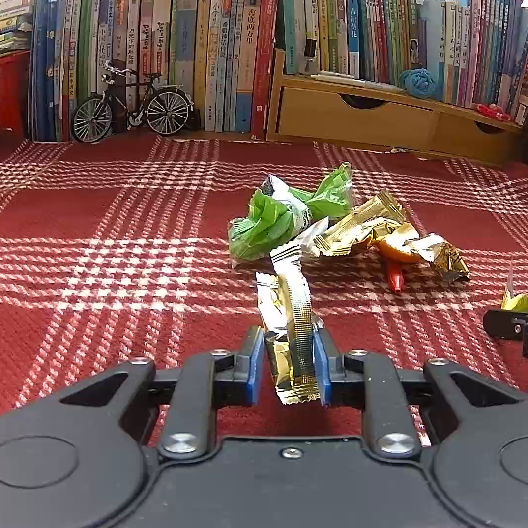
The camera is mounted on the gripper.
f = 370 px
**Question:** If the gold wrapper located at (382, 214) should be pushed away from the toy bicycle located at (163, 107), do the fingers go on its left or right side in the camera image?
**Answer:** Left

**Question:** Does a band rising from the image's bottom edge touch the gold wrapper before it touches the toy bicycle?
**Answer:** Yes

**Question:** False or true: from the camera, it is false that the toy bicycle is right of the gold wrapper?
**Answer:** True

